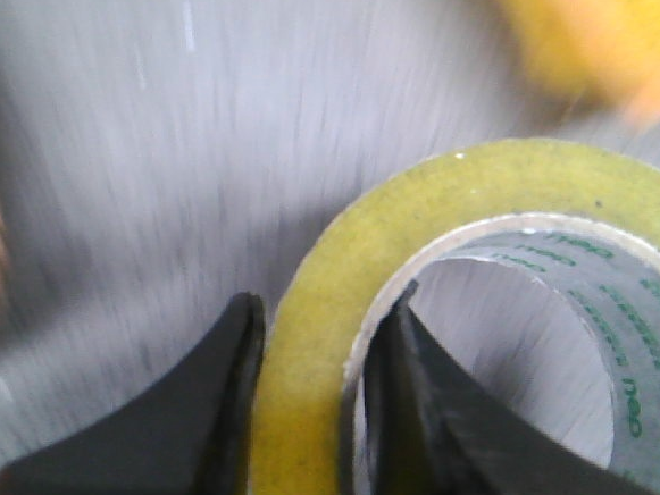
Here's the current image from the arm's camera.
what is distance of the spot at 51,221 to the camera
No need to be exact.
187 mm.
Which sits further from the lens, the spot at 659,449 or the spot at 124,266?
The spot at 124,266.
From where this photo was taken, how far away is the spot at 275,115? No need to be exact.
213 mm.
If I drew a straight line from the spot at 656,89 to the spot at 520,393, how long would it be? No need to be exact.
114 mm.
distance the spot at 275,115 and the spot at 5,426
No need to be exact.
136 mm.
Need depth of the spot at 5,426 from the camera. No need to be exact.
172 mm.
